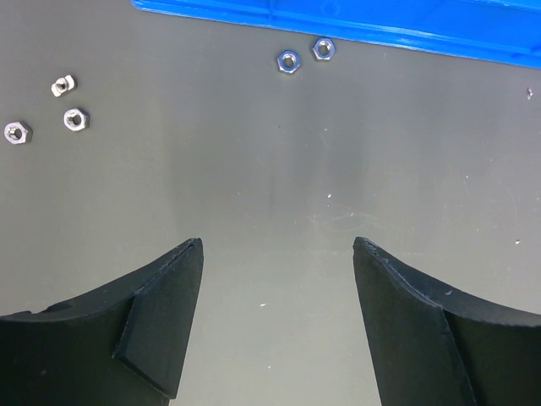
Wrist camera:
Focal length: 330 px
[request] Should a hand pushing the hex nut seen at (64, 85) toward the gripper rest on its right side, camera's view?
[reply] no
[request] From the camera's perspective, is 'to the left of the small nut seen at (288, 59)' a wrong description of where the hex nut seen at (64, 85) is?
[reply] no
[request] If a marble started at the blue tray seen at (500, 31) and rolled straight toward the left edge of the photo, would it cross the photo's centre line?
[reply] yes
